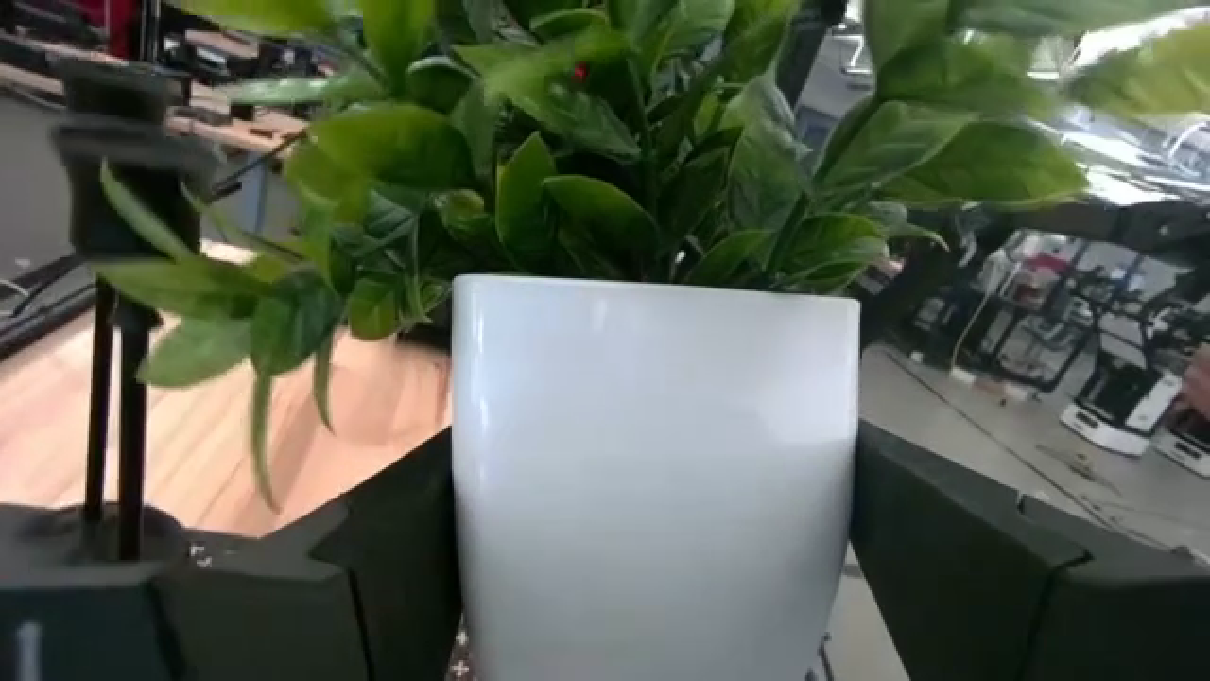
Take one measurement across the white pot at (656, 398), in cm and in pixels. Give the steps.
True size ~ 5.7 cm
Edges: (454, 478), (851, 478)
Apparent size = 851 - 454 = 397 px
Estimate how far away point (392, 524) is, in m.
0.069
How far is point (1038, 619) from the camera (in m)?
0.061
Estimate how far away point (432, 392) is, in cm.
75.7
